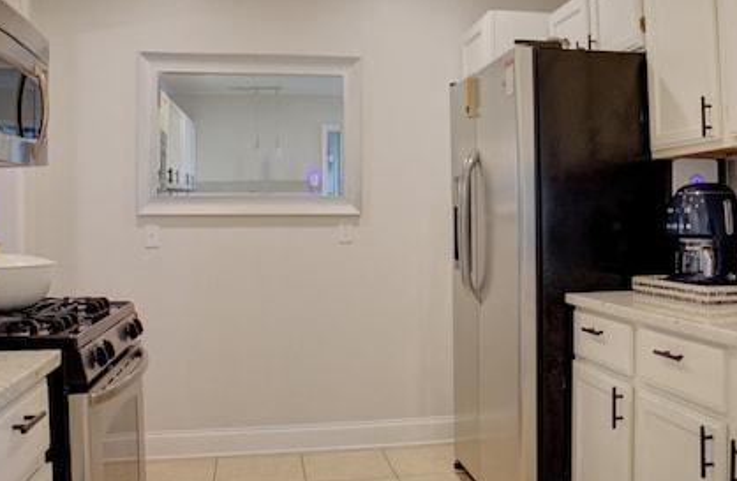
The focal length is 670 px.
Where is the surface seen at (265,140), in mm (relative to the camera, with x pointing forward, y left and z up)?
(3531, 541, 532)

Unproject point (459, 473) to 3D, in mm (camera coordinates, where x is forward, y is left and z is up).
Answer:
(3158, -432, -1097)

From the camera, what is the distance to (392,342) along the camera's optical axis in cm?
360

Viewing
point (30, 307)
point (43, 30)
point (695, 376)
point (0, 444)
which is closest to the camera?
point (0, 444)

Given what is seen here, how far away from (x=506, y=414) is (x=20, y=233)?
93.0 inches

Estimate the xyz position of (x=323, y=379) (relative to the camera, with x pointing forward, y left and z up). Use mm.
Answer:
(3560, 234, -735)

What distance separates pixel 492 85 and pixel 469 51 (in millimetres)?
1029

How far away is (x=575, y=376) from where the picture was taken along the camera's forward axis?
2337 mm

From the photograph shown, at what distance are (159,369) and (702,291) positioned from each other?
260cm

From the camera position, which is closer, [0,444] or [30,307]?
[0,444]

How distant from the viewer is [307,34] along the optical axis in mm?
3528

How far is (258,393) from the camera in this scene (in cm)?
352

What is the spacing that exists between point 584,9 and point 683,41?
27.8 inches

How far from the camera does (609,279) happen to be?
7.83 ft

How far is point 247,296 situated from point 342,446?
93cm

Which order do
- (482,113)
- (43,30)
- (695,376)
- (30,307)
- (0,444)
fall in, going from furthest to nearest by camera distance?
(43,30), (482,113), (30,307), (695,376), (0,444)

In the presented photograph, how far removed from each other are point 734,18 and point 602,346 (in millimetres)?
1106

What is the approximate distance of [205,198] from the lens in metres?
3.49

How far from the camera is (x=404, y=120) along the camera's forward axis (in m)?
3.58

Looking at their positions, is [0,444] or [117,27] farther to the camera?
[117,27]

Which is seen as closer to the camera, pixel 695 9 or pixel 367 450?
pixel 695 9

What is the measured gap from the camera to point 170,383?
3.47 m

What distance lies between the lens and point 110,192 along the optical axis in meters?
3.43
